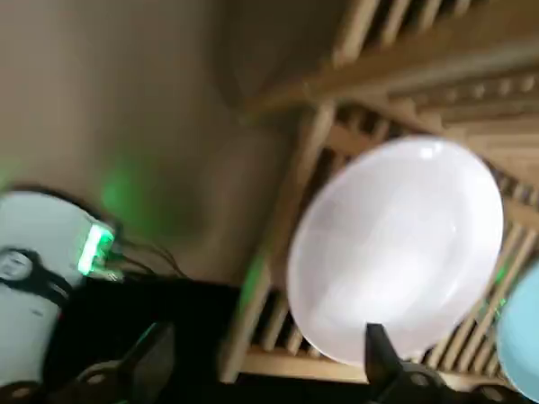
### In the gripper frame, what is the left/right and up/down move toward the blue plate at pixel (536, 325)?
10.1 inches right, then 3.3 inches down

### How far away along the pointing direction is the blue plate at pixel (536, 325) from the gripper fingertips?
7.5 inches

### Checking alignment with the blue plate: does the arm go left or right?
right

